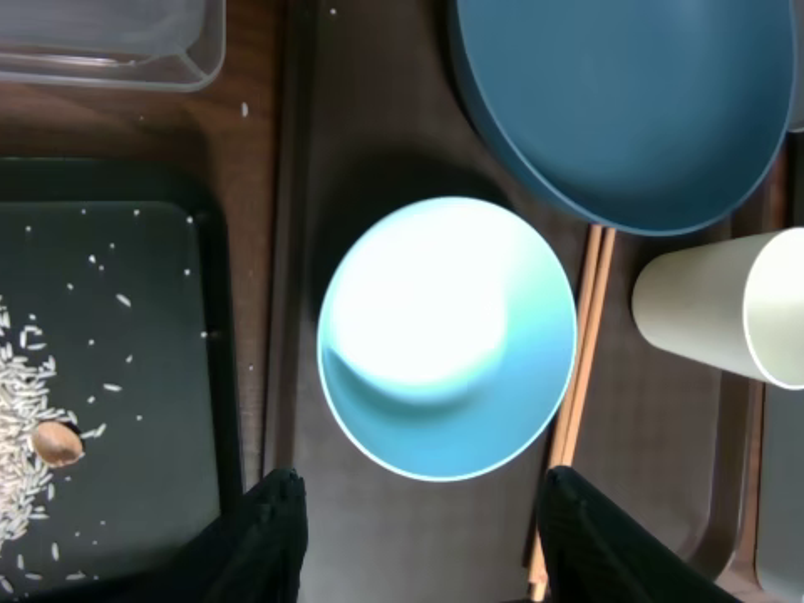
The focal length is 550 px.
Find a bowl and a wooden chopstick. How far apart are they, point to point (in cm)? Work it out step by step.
Bowl: at (449, 325), depth ≈ 27.4 cm
Wooden chopstick: at (598, 257), depth ≈ 30.8 cm
Difference in the image plane ≈ 9.4 cm
Depth difference = 30.8 - 27.4 = 3.4 cm
Distance = sqrt(difference in the image plane^2 + depth difference^2) = sqrt(9.4^2 + 3.4^2) = 10.0 cm
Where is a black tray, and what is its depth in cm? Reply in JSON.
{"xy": [154, 484], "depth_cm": 23.1}
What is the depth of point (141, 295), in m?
0.225
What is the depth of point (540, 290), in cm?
25.6
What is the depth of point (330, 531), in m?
0.260
